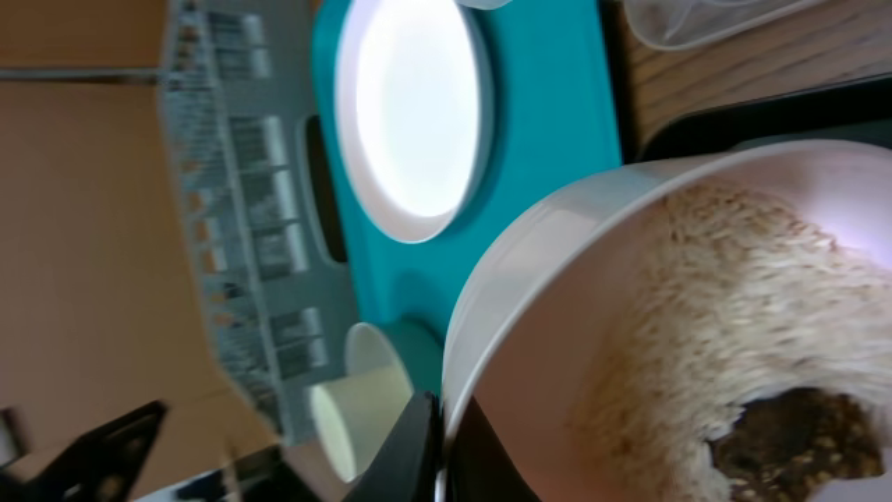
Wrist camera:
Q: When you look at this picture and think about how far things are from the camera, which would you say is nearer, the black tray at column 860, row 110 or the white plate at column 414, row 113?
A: black tray
